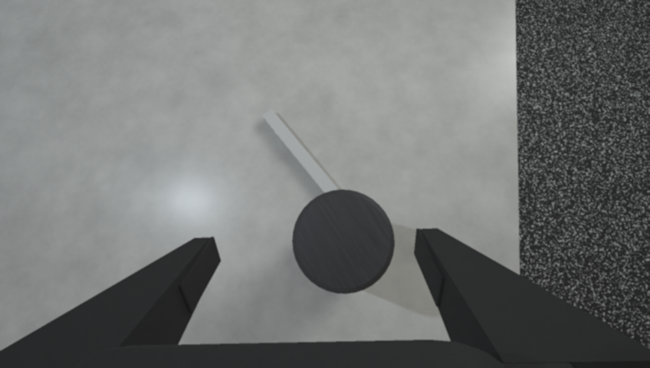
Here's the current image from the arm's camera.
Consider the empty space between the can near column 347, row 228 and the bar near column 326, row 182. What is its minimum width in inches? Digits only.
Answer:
0.7
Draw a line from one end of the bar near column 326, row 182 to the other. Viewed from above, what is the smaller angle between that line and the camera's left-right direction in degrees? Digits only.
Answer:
52
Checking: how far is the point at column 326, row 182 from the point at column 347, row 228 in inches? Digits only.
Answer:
4.7
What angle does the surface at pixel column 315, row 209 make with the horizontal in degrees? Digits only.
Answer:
1
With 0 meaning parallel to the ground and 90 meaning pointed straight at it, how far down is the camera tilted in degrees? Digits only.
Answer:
75
